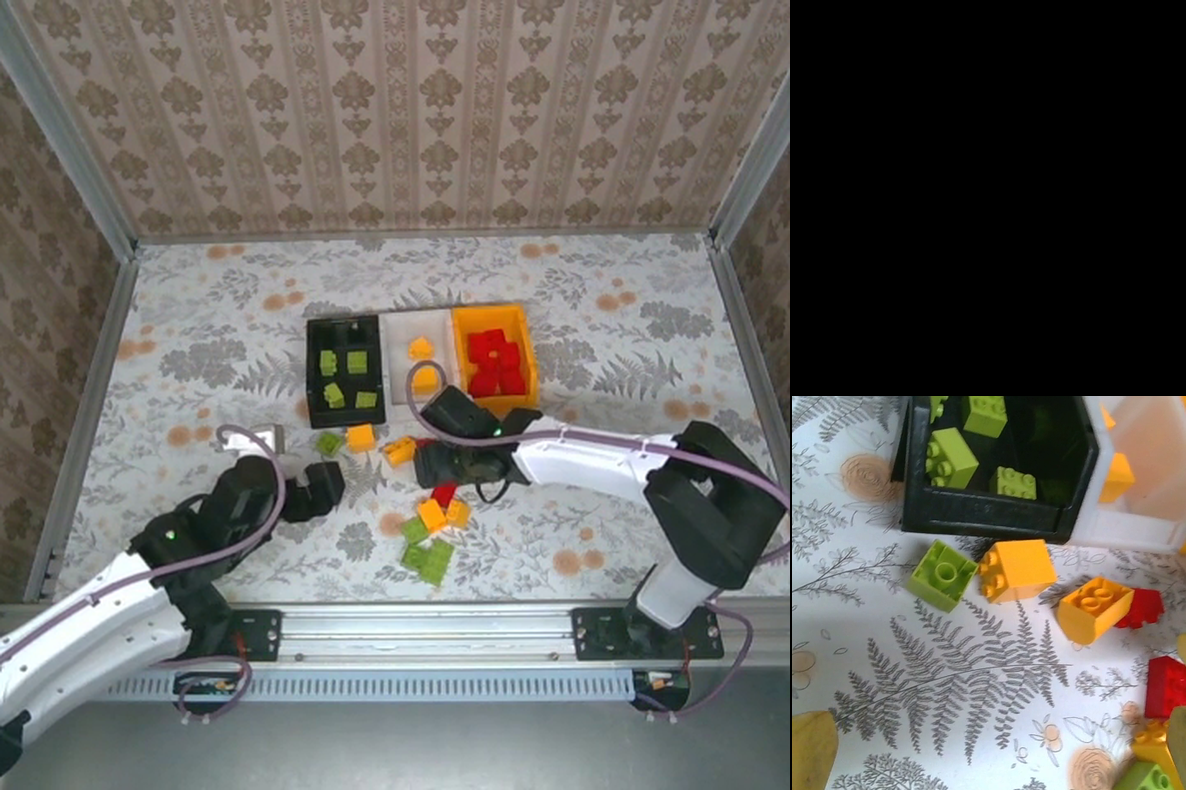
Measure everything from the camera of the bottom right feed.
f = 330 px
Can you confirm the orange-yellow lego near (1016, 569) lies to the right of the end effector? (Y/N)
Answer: Y.
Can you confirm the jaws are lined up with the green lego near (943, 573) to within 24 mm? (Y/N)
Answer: N.
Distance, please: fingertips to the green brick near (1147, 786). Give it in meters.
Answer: 0.174
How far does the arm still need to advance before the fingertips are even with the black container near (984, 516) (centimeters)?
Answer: 14.4
